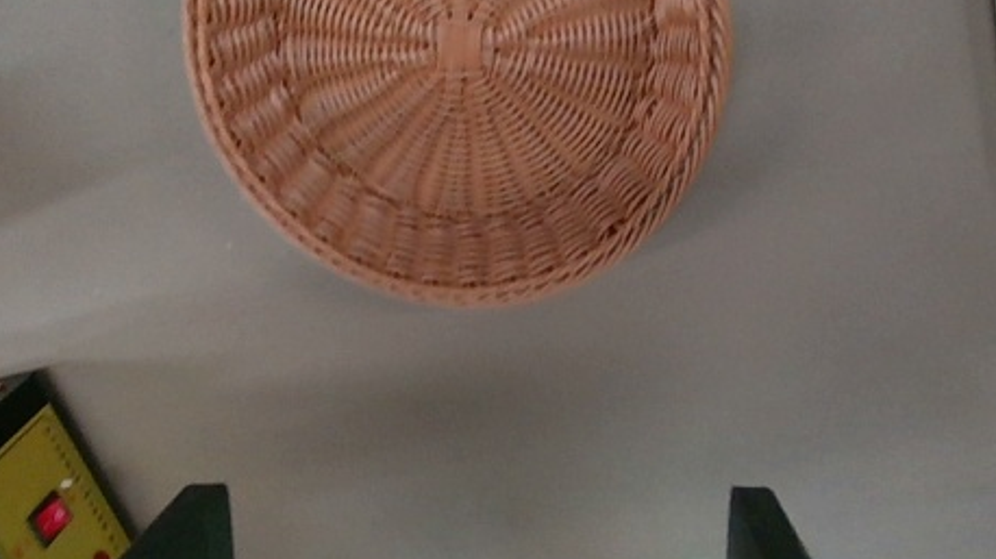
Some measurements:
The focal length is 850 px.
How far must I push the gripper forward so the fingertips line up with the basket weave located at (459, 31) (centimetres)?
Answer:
34.6
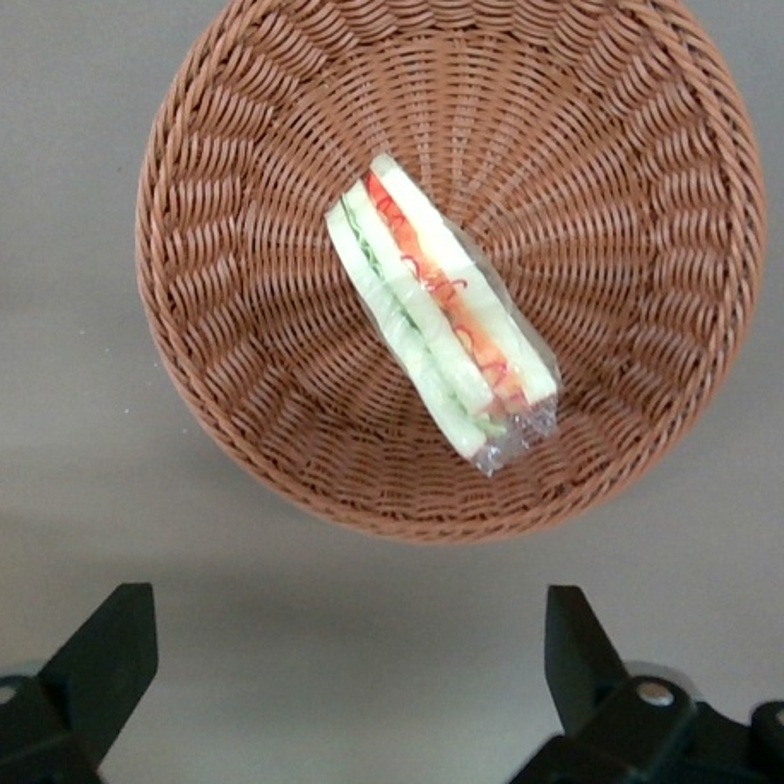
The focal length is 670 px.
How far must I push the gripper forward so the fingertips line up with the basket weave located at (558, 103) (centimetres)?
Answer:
18.9
